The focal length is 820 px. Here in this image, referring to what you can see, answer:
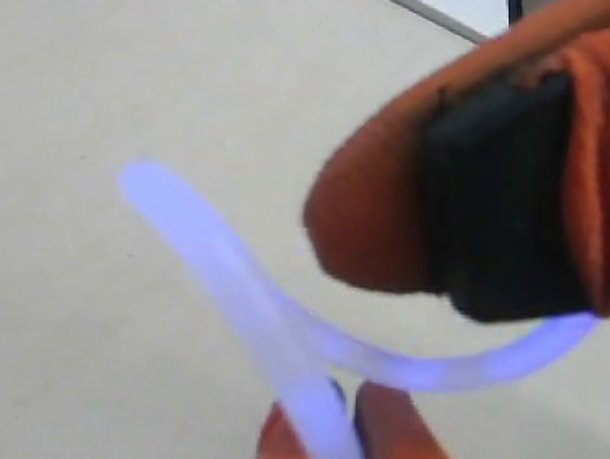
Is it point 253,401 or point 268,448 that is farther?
point 253,401

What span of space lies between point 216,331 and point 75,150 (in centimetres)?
13.7

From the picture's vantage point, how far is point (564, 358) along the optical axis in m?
0.424

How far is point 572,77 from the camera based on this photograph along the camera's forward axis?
0.078 metres

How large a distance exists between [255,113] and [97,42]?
11.0 cm

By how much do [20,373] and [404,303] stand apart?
7.33 inches

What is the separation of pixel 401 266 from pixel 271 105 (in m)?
0.438

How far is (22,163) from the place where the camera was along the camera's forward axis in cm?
43.2

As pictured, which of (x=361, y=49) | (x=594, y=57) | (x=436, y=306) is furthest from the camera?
(x=361, y=49)

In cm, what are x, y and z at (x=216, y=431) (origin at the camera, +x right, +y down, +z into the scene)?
(-3.7, 8.6, 35.2)

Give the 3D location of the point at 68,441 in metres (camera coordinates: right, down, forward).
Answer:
(-0.094, 0.085, 0.336)

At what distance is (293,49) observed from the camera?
573 mm

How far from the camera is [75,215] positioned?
0.416 m

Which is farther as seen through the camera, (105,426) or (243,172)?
(243,172)

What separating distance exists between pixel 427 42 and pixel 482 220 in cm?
57.6

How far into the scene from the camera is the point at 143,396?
0.357 m

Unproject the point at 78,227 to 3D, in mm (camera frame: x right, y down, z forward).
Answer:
(-112, -1, 412)

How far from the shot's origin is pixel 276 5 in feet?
1.994

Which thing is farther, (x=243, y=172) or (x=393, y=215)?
(x=243, y=172)

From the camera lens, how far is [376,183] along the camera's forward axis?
3.41 inches

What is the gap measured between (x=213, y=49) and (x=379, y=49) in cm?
13.2

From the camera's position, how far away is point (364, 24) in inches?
24.67

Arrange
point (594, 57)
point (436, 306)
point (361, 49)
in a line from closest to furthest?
point (594, 57) < point (436, 306) < point (361, 49)
